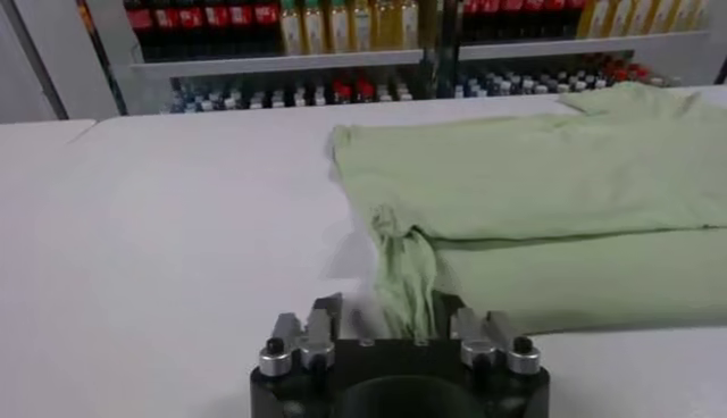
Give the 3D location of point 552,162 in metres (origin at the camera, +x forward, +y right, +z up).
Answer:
(0.399, 0.202, 0.056)

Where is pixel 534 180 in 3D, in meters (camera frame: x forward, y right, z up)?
(0.372, 0.170, 0.035)

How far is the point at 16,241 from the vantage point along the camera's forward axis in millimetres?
312

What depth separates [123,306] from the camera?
0.829ft

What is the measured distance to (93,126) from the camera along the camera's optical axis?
51.2 centimetres

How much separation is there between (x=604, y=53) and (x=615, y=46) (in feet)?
1.019

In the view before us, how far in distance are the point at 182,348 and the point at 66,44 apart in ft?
6.500

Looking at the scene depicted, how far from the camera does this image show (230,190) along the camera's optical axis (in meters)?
0.370

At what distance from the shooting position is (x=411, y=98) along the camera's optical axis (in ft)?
4.186

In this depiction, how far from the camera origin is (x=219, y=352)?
22.2 centimetres

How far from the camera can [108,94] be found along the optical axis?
5.699 ft

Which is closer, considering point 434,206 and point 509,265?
point 509,265

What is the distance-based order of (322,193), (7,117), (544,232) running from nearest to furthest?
(544,232) → (322,193) → (7,117)

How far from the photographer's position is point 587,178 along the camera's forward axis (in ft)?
1.218

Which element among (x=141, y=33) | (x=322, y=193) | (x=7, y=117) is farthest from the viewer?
(x=7, y=117)

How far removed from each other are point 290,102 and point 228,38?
0.270m

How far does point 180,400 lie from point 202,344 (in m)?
0.034

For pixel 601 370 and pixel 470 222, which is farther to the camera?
pixel 470 222

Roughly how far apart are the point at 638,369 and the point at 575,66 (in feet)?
5.163

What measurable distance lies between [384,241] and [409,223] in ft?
0.117

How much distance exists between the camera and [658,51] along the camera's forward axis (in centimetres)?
148.3

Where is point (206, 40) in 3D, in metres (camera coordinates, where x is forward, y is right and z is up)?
(1.122, -0.475, 0.526)

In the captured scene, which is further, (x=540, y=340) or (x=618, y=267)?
(x=618, y=267)
